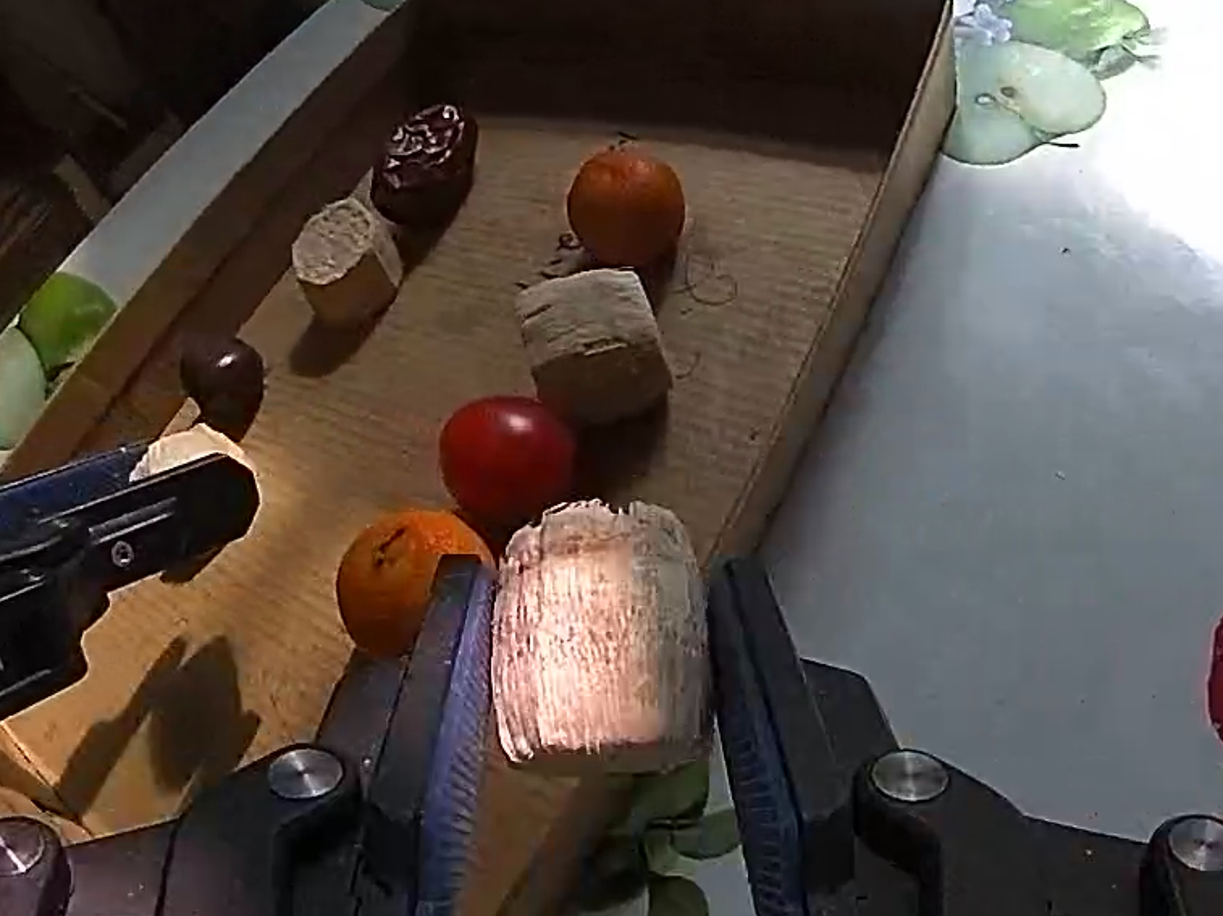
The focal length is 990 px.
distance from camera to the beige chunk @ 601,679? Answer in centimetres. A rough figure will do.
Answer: It's about 10 centimetres away.
